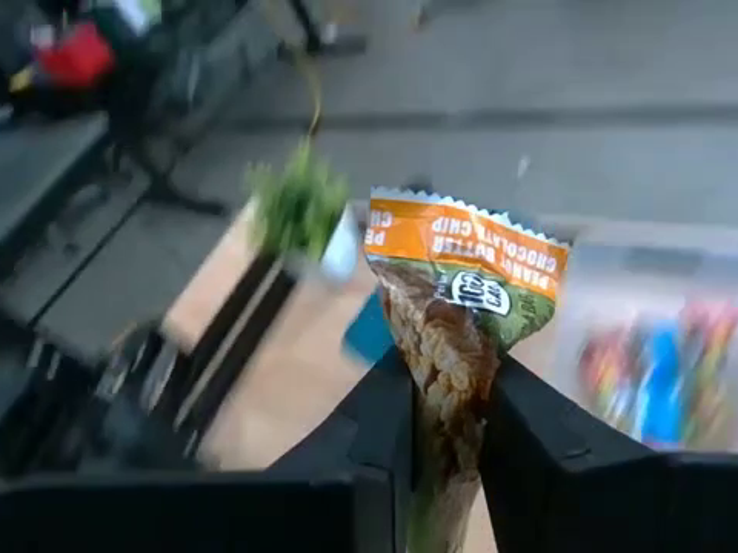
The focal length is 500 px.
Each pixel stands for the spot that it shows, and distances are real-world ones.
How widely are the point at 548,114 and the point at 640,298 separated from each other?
5.491 ft

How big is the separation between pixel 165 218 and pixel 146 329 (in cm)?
240.3

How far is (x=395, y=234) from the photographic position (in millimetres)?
95

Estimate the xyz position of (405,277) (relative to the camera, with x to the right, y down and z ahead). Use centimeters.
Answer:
(0.7, 0.0, 9.3)

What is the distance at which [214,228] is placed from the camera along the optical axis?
7.697ft

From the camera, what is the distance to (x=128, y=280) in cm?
236.6

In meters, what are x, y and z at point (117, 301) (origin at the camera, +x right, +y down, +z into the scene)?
(-1.132, 0.115, 2.291)

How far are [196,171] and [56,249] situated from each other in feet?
2.997

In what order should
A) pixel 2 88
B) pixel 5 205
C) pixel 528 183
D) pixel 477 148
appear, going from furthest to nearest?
1. pixel 2 88
2. pixel 477 148
3. pixel 528 183
4. pixel 5 205

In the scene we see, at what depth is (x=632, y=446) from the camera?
0.198 feet

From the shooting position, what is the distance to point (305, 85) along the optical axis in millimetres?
2933

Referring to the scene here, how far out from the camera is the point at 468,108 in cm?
215.4

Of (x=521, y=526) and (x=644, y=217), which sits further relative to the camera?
(x=644, y=217)

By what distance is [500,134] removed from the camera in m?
1.954

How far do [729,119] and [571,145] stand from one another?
1.598 ft

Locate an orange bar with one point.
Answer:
(458,314)

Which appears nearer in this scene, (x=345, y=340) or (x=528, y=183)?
(x=345, y=340)

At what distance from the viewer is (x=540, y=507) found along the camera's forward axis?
6.2 cm
